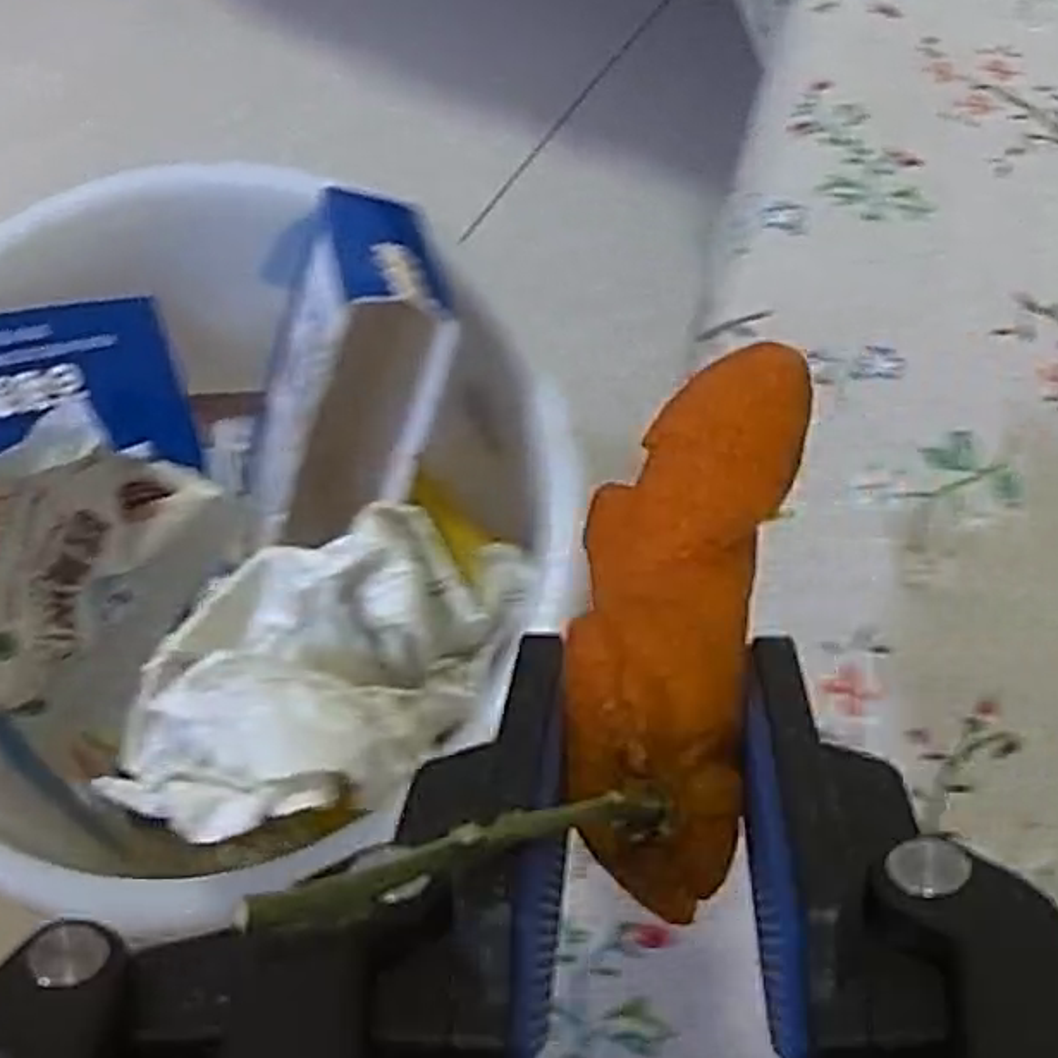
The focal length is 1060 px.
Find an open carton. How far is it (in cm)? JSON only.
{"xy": [355, 375], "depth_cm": 20.6}
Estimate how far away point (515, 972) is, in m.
0.07
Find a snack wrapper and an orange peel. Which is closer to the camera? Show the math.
Snack wrapper: pixel (11, 590), depth ≈ 19.8 cm
Orange peel: pixel (685, 573), depth ≈ 10.9 cm
Compare the depths: 10.9 < 19.8
Answer: orange peel
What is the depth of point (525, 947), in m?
0.07
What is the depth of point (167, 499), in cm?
22.8
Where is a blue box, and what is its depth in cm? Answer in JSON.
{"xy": [2, 418], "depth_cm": 20.9}
